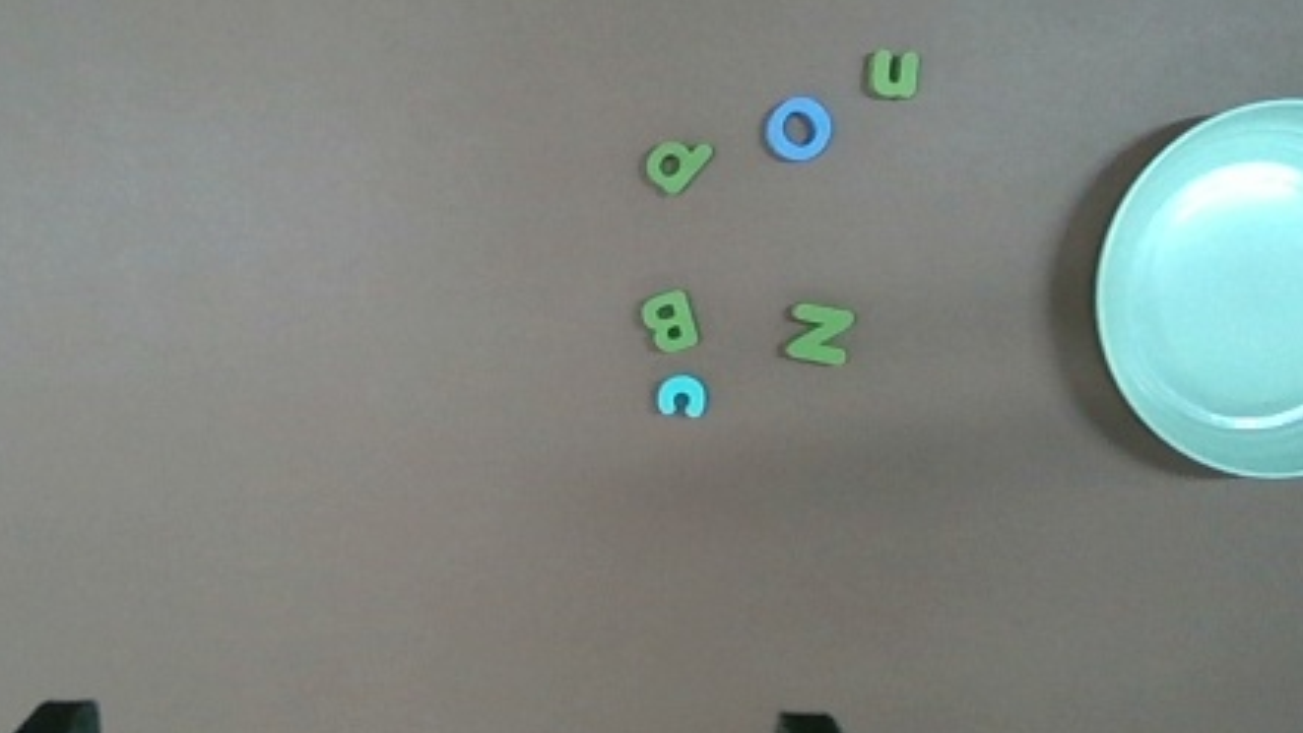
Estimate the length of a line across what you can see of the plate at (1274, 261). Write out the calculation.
True size ≈ 19.7 cm
Edge pixels: (1271, 101), (1271, 477)
Size in pixels = 477 − 101 = 376 px
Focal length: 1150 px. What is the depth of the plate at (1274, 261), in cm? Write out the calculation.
Depth = focal length × true size / size in pixels = 1150 × 19.7 / 376 = 60.3 cm
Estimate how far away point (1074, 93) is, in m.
0.609
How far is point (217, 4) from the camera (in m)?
0.602
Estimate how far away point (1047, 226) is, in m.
0.614
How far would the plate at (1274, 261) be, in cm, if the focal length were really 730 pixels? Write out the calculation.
Depth = focal length × true size / size in pixels = 730 × 19.7 / 376 = 38.2 cm
